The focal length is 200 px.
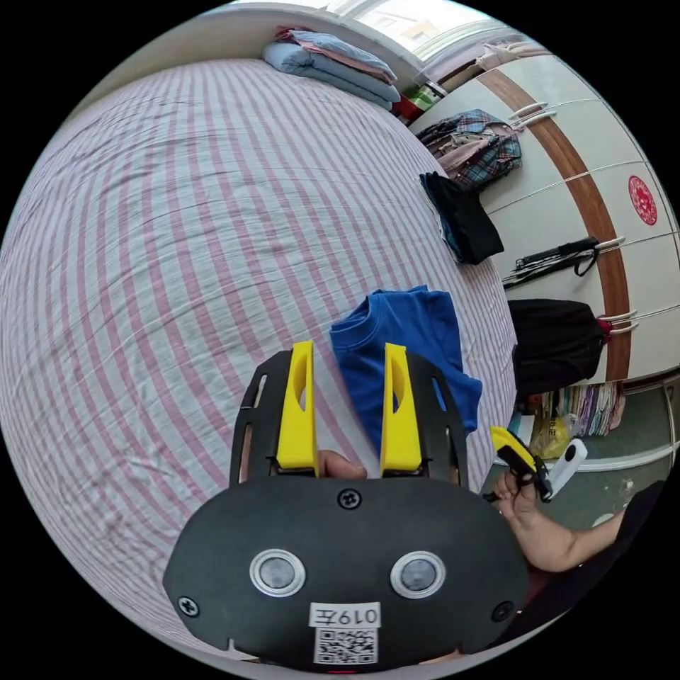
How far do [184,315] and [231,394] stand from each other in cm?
10.4

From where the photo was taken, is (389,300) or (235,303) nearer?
(235,303)

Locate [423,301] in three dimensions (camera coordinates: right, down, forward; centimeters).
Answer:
(15.0, -7.9, 34.4)

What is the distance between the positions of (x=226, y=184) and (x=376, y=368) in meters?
0.346

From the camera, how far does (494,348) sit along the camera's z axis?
57.5 centimetres

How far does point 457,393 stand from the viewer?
1.183 ft

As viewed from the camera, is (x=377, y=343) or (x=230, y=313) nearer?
(x=230, y=313)

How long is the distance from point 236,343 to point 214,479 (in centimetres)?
16.5

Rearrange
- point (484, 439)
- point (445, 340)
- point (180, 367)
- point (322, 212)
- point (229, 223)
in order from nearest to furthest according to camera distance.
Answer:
point (180, 367)
point (229, 223)
point (322, 212)
point (445, 340)
point (484, 439)

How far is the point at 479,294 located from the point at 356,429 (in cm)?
60.8

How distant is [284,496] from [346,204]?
1.335 ft

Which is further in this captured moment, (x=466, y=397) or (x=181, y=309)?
(x=466, y=397)

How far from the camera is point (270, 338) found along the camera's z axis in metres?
0.228

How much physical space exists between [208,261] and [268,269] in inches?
3.00

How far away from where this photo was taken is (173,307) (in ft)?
0.565

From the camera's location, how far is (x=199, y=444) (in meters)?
0.171

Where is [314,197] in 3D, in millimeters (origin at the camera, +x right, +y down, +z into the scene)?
(-46, -248, 282)

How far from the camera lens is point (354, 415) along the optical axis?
0.272 m

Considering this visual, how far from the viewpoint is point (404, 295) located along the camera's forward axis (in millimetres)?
320

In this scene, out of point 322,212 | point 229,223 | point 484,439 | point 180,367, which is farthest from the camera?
point 484,439

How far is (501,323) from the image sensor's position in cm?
64.4

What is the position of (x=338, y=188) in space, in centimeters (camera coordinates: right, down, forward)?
(-0.7, -29.8, 31.3)

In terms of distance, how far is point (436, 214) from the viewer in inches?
19.60
